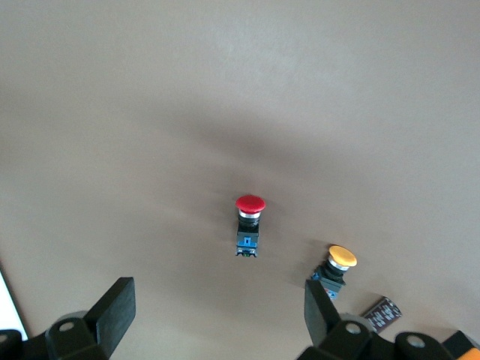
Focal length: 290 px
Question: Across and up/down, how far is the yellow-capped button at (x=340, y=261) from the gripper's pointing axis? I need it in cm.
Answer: 14.5 centimetres to the right and 7.4 centimetres down

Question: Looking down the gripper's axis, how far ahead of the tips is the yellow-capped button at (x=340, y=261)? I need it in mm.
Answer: Roughly 216 millimetres

